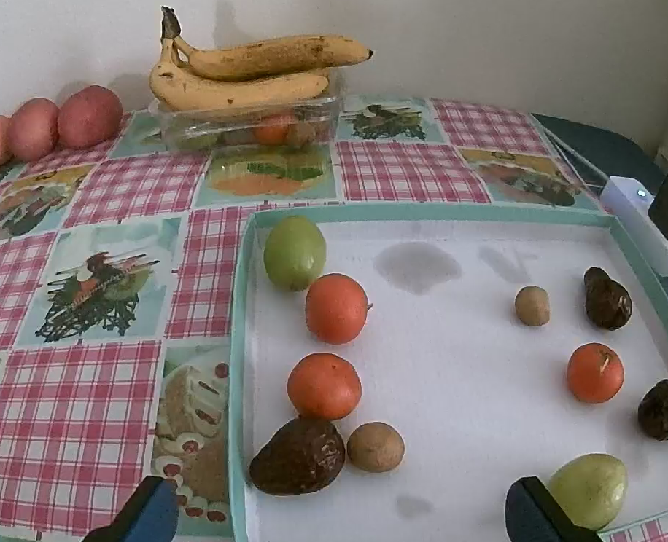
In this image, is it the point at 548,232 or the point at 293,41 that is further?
the point at 293,41

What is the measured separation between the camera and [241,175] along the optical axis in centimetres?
38.5

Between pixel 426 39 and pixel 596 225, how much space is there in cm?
31.7

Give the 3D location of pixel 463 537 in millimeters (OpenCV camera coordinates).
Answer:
(63, 125, 179)

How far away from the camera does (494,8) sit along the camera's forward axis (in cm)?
46.4

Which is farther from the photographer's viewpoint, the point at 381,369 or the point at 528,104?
the point at 528,104

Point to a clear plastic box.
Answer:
(246, 130)

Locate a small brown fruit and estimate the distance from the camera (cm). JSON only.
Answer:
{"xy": [375, 446], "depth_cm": 19.3}

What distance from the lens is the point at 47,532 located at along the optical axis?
0.559 ft

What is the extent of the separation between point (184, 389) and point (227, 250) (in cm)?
11.6

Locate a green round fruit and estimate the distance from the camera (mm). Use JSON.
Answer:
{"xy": [294, 251], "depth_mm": 270}

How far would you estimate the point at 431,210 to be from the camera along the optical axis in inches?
12.45

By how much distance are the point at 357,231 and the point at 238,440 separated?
17.8 centimetres

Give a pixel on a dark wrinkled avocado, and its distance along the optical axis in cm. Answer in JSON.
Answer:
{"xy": [297, 457], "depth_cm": 18.4}

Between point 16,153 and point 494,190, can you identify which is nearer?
point 494,190

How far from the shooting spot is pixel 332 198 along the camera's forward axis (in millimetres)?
356

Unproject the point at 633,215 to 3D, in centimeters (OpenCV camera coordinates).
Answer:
(28.3, -6.7, 35.9)

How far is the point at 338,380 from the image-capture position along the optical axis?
0.21 m

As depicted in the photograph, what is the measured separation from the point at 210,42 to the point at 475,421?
0.51 metres

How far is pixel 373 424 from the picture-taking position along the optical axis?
202mm

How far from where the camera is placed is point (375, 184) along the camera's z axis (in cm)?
37.3
